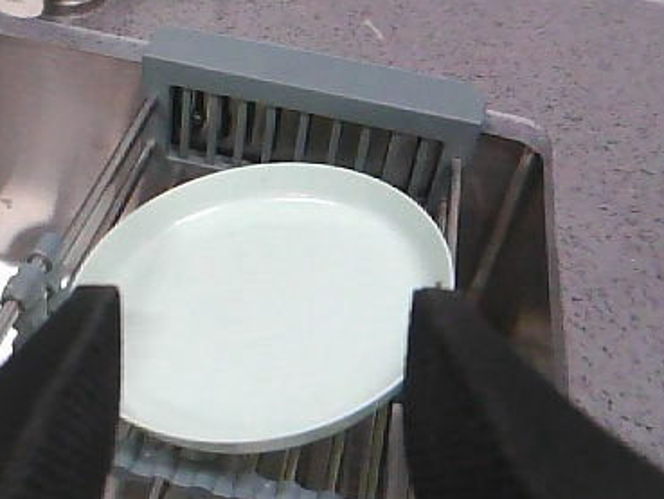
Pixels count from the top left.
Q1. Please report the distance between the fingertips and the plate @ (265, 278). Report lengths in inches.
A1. ~13.1 inches

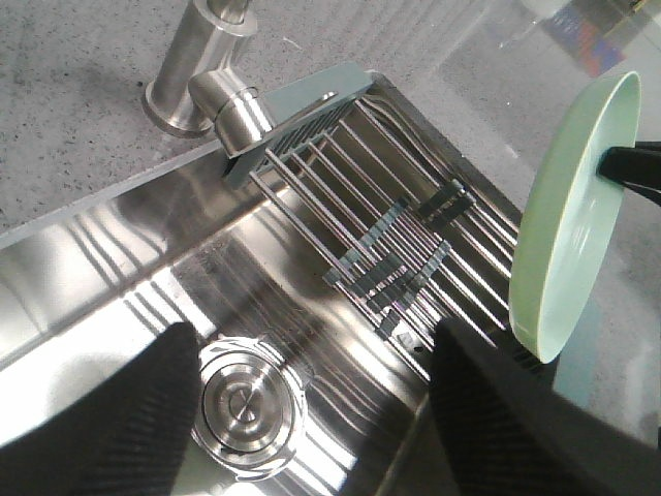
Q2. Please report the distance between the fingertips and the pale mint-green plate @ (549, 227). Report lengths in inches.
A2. ~6.8 inches

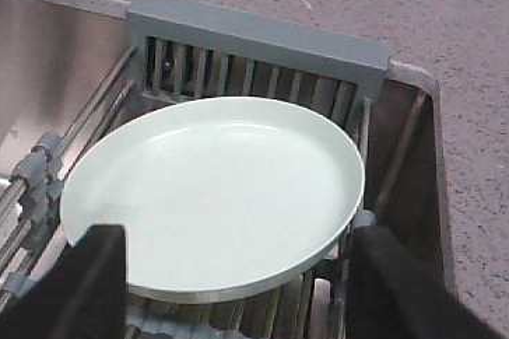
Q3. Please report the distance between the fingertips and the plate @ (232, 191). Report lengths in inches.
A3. ~12.6 inches

